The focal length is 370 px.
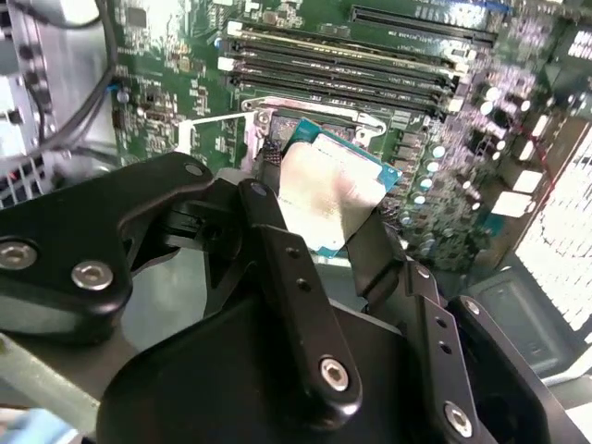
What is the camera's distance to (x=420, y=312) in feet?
0.307

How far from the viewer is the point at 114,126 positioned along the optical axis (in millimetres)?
264

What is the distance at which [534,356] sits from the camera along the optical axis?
21.5cm

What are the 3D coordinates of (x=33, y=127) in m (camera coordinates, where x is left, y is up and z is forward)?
(0.139, 0.050, 0.194)

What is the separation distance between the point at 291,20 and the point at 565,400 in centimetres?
26.6

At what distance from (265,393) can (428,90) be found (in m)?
0.236

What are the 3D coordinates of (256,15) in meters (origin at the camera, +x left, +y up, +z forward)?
(0.023, 0.127, 0.225)

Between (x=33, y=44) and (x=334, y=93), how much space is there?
0.211 metres

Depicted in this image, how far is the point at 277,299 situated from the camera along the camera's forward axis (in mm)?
73

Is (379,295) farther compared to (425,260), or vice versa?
(425,260)

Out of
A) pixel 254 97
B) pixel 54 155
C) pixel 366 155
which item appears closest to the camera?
pixel 366 155

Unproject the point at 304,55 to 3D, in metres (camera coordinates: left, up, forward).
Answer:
(-0.007, 0.105, 0.234)

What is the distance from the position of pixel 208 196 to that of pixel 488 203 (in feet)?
0.776

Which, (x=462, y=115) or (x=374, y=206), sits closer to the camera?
(x=374, y=206)

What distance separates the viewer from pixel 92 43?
0.249 meters

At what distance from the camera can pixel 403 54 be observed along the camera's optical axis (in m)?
0.233

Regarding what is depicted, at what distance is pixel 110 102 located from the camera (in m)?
0.271

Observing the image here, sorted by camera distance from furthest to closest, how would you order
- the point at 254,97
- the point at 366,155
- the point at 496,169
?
the point at 496,169
the point at 254,97
the point at 366,155

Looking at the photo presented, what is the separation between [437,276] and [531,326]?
0.103 meters

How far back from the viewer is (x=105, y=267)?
0.063 m

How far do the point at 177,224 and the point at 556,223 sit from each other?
0.244 m

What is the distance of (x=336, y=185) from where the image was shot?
14.4cm

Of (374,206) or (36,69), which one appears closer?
(374,206)
